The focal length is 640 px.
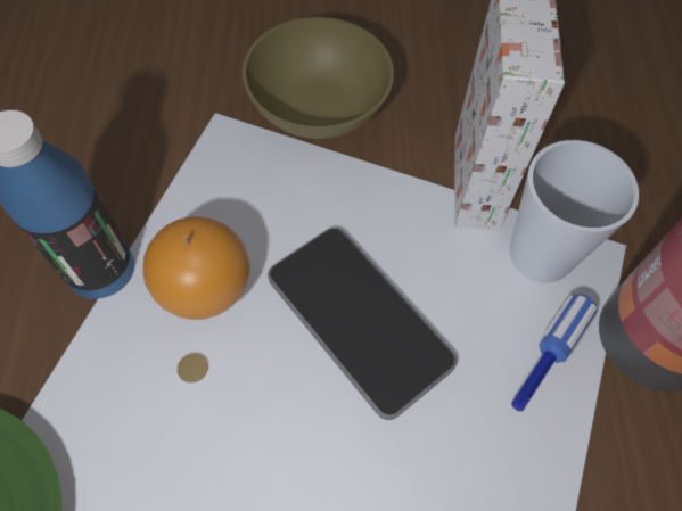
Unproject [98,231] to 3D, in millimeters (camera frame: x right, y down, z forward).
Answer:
(-163, -16, 437)

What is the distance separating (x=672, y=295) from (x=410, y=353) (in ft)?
0.591

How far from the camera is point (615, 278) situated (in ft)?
1.671

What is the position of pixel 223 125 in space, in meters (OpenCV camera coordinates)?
(-0.105, -0.117, 0.578)

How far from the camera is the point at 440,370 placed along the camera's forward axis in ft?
1.519

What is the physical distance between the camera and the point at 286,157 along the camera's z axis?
0.562m

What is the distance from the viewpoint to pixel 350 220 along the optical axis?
533 millimetres

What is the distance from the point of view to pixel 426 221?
1.748 feet

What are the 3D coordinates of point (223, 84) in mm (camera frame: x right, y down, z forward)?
(-110, -160, 605)

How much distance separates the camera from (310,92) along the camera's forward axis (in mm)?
593

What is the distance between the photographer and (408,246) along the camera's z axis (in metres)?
0.521

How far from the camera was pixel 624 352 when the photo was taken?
1.494ft

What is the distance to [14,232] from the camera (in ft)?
1.726

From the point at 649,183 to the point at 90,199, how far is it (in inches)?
17.99

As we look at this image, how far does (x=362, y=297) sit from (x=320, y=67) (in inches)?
9.44
